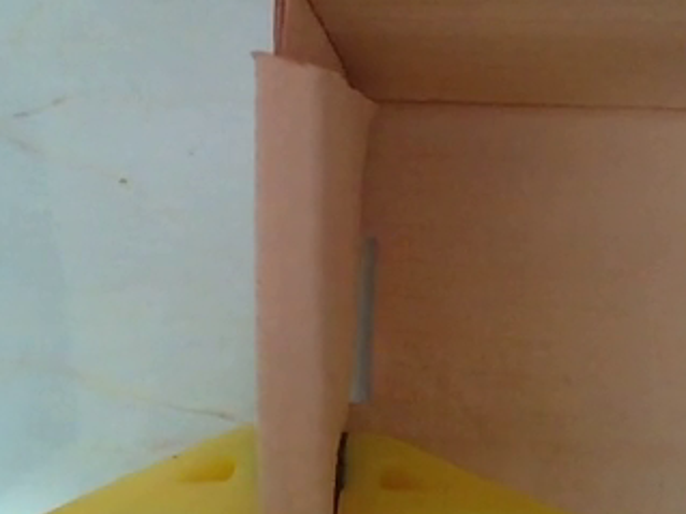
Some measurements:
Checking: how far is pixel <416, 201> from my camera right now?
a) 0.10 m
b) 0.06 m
a
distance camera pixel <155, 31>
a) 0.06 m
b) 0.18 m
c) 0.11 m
c
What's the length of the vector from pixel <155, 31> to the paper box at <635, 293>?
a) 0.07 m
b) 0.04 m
a
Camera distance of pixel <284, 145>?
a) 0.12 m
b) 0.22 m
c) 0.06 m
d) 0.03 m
c
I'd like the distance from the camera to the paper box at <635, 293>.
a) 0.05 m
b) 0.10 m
b
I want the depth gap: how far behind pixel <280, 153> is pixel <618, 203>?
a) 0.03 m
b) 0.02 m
a
